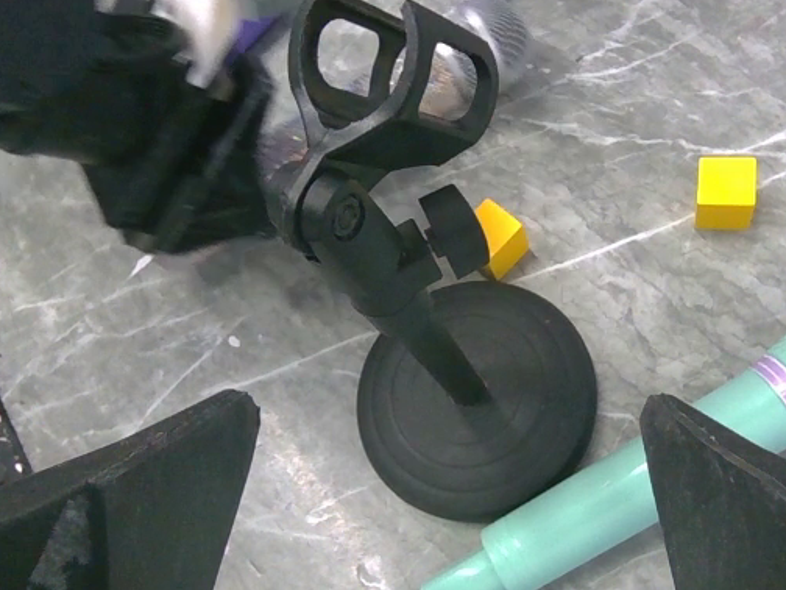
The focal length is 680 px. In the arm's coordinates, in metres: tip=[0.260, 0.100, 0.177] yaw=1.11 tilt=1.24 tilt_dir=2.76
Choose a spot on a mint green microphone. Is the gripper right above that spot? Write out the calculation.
Mint green microphone: pixel (604, 506)
Spot straight below the gripper: (539, 492)
Offset right in the picture ≈ 0.027 m
Offset up in the picture ≈ -0.007 m
Picture right, in the arm's axes = (cos(yaw), sin(yaw)) = (cos(1.11), sin(1.11)) = (0.445, 0.896)
Picture up, in the arm's axes = (-sin(yaw), cos(yaw)) = (-0.896, 0.445)
Move = offset right × picture right + offset up × picture up = 0.027 × (0.445, 0.896) + (-0.007) × (-0.896, 0.445) = (0.018, 0.021) m
Target = tip + move = (0.260, 0.100) + (0.018, 0.021) = (0.278, 0.121) m
Length of the move = √(0.018² + 0.021²) = 0.028 m
Lined up (within 0.02 m)? 0.028 ≥ 0.02, so no
